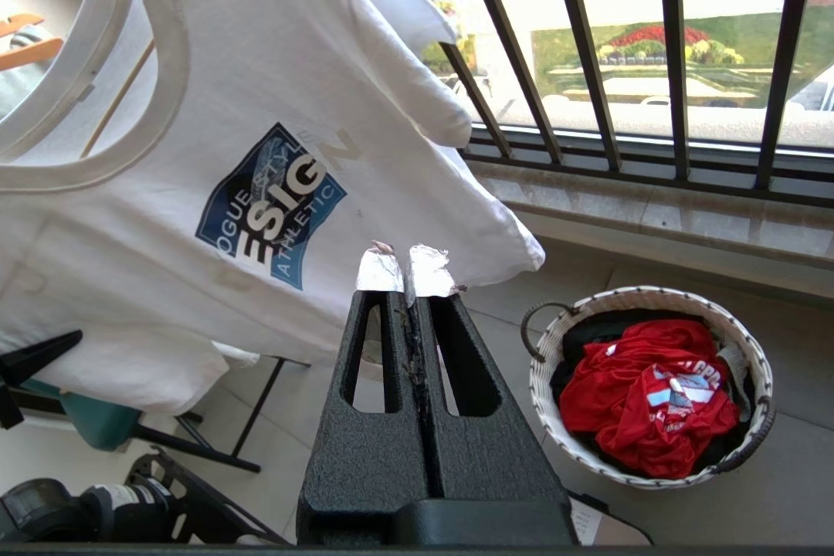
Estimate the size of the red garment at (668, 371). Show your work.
True size: about 28.4 cm
Opposite edges: (616, 458), (698, 323)
Size in pixels = sqrt((698 - 616)^2 + (458 - 323)^2) = 158 px
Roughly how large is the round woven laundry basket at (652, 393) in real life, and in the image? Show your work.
True size: about 35.4 cm
Opposite edges: (635, 287), (668, 488)
Size in pixels = sqrt((668 - 635)^2 + (488 - 287)^2) = 204 px
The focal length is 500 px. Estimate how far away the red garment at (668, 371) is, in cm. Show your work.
Depth = focal length * true size / size in pixels = 500 * 28.4 / 158 = 89.9 cm
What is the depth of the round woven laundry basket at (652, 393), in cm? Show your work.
Depth = focal length * true size / size in pixels = 500 * 35.4 / 204 = 86.8 cm
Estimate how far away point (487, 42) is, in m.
1.006
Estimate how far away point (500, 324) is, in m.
1.383
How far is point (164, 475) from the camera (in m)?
0.650
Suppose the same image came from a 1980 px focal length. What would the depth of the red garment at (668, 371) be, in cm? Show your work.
Depth = focal length * true size / size in pixels = 1980 * 28.4 / 158 = 355.9 cm
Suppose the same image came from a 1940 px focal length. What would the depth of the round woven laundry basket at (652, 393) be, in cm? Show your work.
Depth = focal length * true size / size in pixels = 1940 * 35.4 / 204 = 336.6 cm
